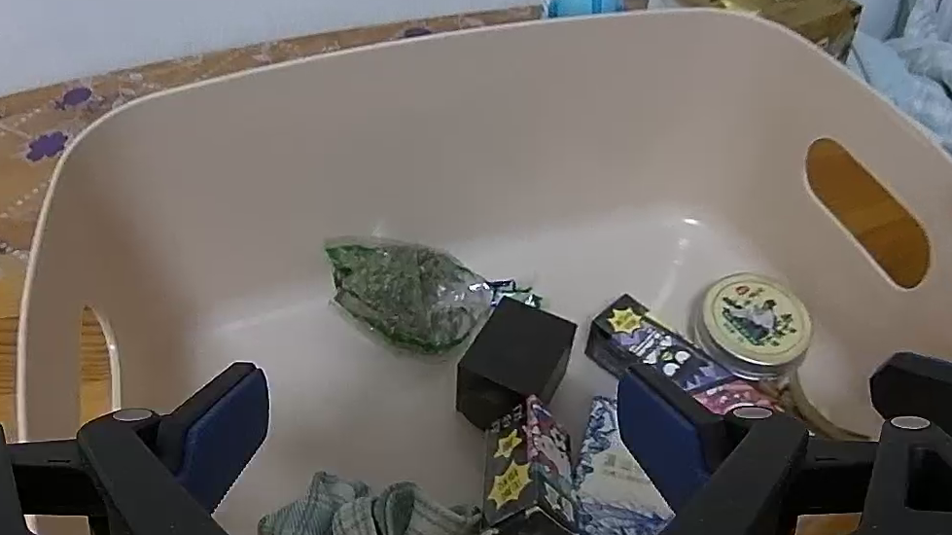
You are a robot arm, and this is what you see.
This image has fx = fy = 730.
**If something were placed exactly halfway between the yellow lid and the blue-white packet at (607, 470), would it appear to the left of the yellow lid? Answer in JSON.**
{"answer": "yes"}

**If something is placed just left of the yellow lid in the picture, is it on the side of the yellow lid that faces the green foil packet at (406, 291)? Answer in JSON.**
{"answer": "yes"}

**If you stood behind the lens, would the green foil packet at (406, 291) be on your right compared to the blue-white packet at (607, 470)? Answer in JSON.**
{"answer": "no"}

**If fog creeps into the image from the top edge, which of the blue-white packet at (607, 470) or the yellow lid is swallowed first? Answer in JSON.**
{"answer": "the yellow lid"}

